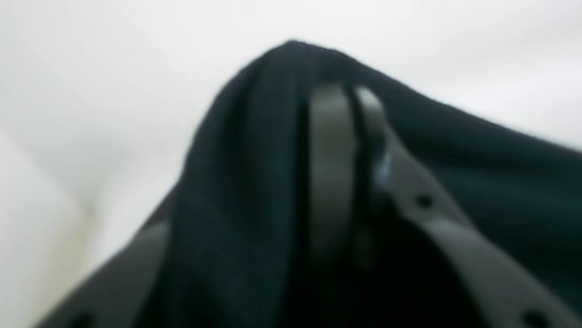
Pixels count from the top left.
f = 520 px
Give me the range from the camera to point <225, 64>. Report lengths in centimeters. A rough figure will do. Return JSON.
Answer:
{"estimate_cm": 61}
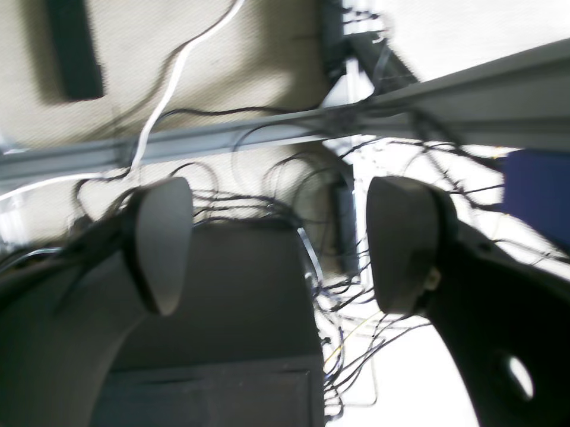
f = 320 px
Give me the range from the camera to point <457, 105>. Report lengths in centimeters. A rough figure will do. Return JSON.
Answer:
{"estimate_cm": 28}
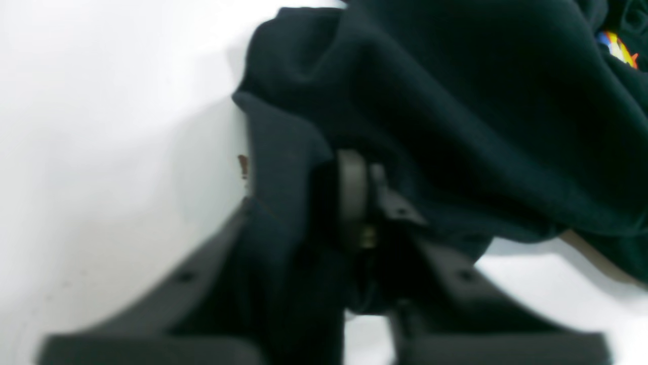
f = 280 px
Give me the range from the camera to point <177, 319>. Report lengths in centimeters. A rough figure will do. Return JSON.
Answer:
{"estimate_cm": 5}
